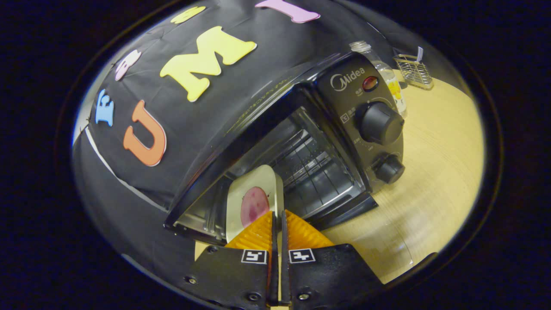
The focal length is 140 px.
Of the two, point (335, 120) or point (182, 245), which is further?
point (182, 245)

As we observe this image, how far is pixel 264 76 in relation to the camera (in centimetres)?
40.7

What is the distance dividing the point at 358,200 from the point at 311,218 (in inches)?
2.93

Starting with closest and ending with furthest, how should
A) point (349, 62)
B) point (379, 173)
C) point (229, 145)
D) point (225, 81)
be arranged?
1. point (349, 62)
2. point (229, 145)
3. point (379, 173)
4. point (225, 81)

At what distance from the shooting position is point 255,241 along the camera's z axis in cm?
8.2

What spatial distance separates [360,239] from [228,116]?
1.735ft

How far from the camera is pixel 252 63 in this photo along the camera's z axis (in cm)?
37.1

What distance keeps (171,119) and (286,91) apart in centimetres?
56.0

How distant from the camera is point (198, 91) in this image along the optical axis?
0.393 m

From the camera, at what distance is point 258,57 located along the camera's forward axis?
0.358 metres

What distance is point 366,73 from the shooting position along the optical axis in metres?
0.060

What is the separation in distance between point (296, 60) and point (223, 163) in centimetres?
49.8

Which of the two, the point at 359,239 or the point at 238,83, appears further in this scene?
the point at 238,83

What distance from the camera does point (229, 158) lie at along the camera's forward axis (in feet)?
0.330

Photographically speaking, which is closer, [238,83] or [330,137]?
[330,137]

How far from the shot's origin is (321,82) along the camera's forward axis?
2.59 inches

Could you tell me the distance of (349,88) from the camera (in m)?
0.068

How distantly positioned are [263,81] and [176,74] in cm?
35.7

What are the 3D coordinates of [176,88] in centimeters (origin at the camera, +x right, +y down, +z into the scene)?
(-38.3, -30.4, 36.1)

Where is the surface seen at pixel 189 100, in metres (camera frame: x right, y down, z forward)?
(-0.327, -0.247, 0.401)

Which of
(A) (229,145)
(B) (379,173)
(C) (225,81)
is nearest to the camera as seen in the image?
(A) (229,145)

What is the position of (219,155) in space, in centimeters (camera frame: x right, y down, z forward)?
(-4.3, -0.2, 9.9)

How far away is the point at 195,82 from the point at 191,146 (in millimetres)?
289
